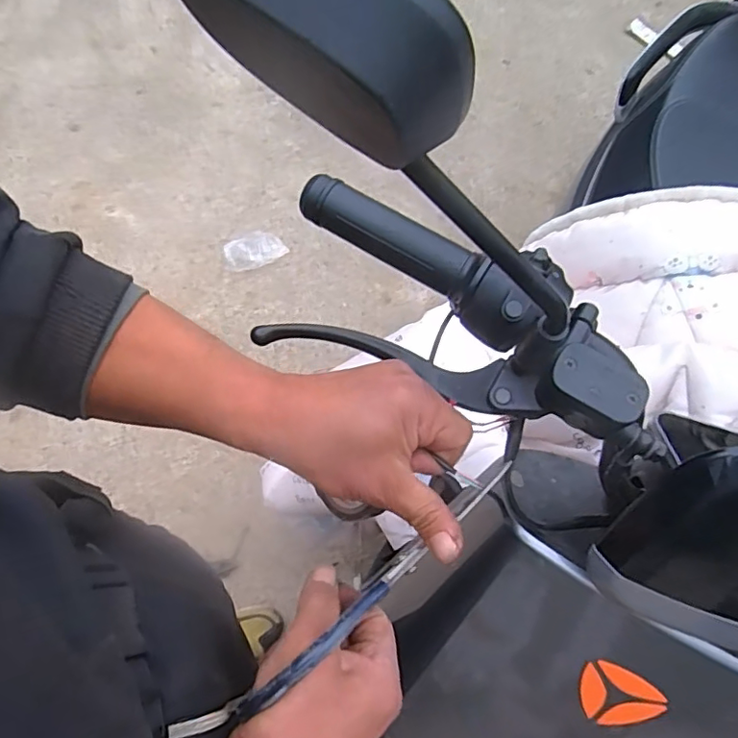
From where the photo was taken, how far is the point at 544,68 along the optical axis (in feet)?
6.515

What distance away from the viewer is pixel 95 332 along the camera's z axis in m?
0.295

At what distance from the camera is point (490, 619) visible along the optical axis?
846 millimetres

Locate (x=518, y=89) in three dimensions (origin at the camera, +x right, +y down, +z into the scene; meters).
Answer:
(0.499, -0.933, 1.913)

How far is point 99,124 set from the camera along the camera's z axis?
5.679 feet

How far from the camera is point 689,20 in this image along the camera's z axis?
995mm

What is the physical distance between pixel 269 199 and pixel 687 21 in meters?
1.065

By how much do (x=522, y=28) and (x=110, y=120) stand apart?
146.1 centimetres

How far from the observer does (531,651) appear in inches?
31.19

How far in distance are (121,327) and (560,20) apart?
237.9cm

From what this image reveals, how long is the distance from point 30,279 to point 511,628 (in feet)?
2.551

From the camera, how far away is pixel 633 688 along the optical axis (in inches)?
16.77

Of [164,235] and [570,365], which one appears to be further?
[164,235]

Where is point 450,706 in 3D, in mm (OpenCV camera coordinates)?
(122, 508, 859)

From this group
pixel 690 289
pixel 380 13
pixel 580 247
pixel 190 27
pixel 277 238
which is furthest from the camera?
pixel 190 27

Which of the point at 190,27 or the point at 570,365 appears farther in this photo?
the point at 190,27

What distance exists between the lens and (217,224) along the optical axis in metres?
1.610

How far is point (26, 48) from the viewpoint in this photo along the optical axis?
1767 millimetres

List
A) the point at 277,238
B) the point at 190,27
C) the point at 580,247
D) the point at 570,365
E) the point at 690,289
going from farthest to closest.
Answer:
the point at 190,27
the point at 277,238
the point at 580,247
the point at 690,289
the point at 570,365

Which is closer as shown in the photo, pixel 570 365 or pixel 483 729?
pixel 570 365

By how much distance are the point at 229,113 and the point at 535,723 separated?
175.0cm

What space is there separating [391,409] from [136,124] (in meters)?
1.763

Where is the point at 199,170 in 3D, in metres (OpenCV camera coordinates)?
(-0.496, -0.579, 1.651)
